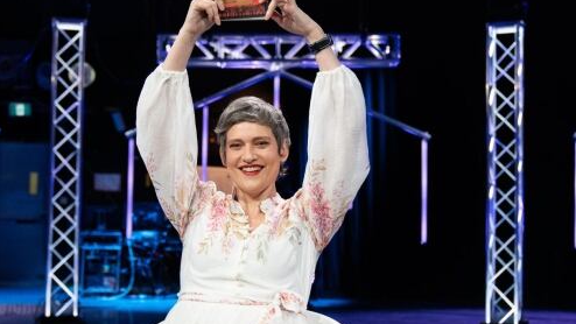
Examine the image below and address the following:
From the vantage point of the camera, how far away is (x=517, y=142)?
20.5 ft

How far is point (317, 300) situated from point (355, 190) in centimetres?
869

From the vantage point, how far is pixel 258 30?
32.8 ft

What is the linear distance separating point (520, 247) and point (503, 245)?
0.16 m

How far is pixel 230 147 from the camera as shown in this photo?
1.80m

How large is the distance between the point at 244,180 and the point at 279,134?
12 cm

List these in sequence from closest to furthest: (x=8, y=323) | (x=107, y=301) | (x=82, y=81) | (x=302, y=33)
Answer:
(x=302, y=33) < (x=82, y=81) < (x=8, y=323) < (x=107, y=301)

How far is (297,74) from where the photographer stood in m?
11.0

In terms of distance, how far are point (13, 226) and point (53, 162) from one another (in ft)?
19.1

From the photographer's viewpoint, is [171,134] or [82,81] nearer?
[171,134]

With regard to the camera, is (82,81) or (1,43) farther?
(1,43)

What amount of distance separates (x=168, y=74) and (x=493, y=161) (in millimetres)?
4847

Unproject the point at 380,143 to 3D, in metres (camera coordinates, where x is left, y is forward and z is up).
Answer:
(-1.11, 10.61, 0.22)

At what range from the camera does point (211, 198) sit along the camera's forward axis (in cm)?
182

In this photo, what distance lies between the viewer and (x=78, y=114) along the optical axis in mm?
6344

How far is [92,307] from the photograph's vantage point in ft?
29.6

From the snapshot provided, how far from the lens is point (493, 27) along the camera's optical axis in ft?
21.0

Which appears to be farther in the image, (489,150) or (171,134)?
(489,150)

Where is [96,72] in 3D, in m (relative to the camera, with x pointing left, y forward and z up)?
(2.50, 11.37, 1.16)

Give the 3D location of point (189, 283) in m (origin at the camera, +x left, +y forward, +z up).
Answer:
(0.20, 1.75, -0.24)

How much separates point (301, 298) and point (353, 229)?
359 inches

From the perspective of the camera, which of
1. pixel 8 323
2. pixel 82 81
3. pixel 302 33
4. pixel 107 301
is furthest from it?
pixel 107 301

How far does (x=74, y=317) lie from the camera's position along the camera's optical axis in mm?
6297
